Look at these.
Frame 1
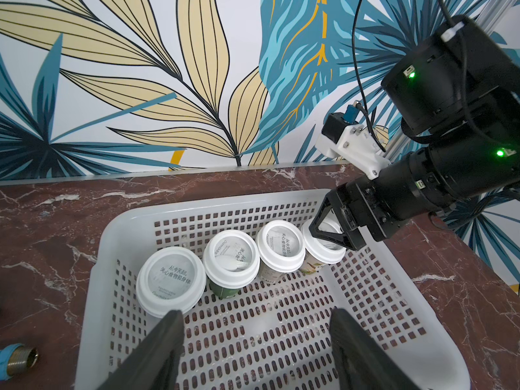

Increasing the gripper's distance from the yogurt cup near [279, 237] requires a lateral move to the left.
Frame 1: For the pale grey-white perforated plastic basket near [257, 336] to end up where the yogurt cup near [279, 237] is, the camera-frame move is 3.2 cm to the right, 11.8 cm up and 2.6 cm forward.
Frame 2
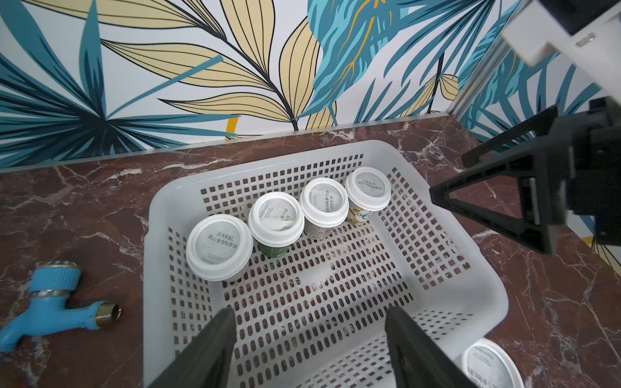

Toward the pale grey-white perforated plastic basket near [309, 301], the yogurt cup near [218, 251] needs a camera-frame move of 10.2 cm to the right, 7.8 cm down and 5.4 cm forward.
